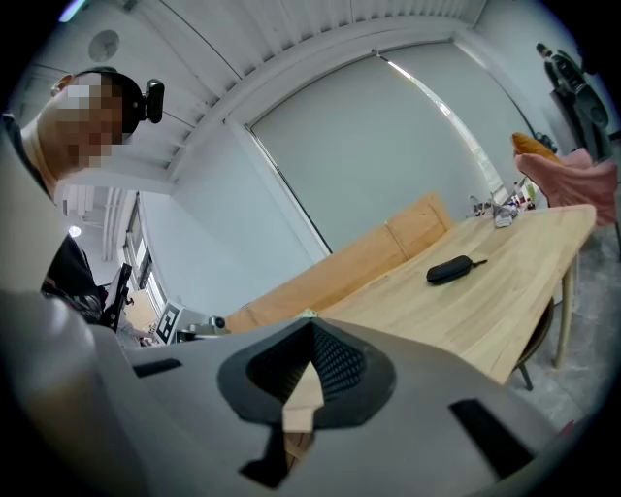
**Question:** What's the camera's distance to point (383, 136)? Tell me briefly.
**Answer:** Point (383, 136) has a depth from the camera of 0.958 meters.

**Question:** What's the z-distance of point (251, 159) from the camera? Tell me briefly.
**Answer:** From the viewpoint of this photo, point (251, 159) is 1.029 meters away.

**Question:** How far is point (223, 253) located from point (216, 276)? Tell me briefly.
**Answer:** In the real scene, point (223, 253) and point (216, 276) are separated by 0.248 meters, point to point.

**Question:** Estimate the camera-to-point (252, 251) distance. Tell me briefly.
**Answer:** Point (252, 251) sits 1.098 meters from the camera.

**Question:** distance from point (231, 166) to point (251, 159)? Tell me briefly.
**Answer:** The real-world distance between point (231, 166) and point (251, 159) is approximately 0.236 meters.

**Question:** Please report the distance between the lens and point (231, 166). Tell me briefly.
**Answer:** Measured from the camera, point (231, 166) is 1.102 meters away.

